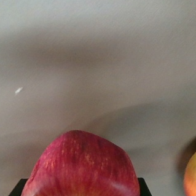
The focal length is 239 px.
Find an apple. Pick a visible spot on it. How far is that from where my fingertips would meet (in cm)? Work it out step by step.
Where the fingertips would meet: pixel (82, 188), depth ≈ 16.4 cm
Apple: pixel (80, 185), depth ≈ 11.8 cm
Ahead = object depth − fingertip depth = 11.8 − 16.4 = -4.6 cm
Right of the fingertips ≈ 0.2 cm
Down from the fingertips ≈ -1.9 cm
Total distance = √(ahead² + right² + down²) = √((-4.6)² + 0.2² + (-1.9)²) = 5.0 cm
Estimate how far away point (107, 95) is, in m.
0.178
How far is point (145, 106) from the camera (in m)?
0.185
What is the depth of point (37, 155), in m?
0.188
